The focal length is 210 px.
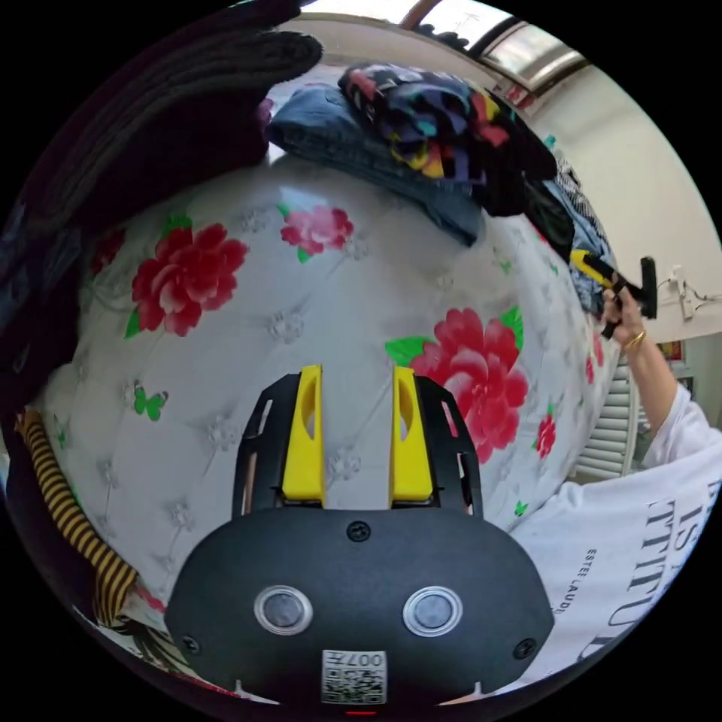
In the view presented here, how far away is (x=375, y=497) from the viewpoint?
185 millimetres

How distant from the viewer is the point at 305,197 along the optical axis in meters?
0.199

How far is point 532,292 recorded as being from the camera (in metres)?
0.292

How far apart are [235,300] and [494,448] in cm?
33.5

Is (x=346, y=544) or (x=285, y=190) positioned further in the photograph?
(x=285, y=190)

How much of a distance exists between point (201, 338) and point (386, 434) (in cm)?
19.6

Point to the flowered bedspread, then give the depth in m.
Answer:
(301, 301), 0.187 m

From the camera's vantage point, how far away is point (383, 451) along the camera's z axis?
192mm

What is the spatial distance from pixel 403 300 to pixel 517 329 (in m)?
0.193

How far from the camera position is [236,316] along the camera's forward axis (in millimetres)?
170

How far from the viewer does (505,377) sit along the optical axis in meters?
0.244

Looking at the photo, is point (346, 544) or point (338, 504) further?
point (338, 504)

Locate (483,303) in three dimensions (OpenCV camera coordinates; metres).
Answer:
(0.160, -0.084, 0.247)

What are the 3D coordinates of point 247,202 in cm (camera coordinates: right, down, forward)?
(-13.4, -19.0, 18.0)

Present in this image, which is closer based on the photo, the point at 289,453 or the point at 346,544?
the point at 346,544

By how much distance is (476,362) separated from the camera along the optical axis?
232 mm

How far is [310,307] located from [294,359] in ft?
0.163

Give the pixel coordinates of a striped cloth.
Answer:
(72, 518)

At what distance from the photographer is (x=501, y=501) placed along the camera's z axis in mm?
222
